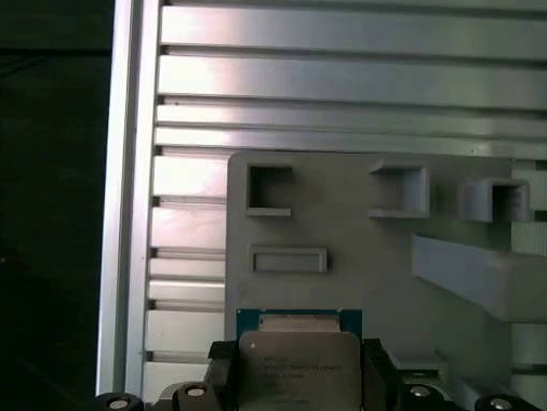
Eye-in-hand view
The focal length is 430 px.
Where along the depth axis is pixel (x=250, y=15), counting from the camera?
33.3 centimetres

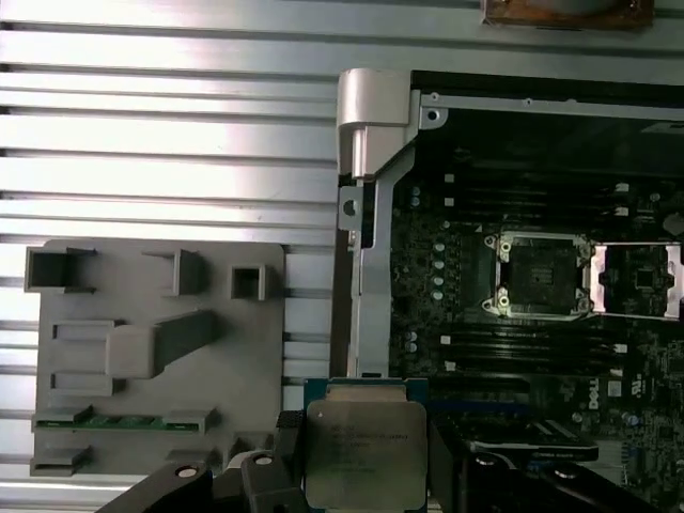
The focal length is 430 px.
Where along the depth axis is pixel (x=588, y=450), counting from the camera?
29.3 centimetres

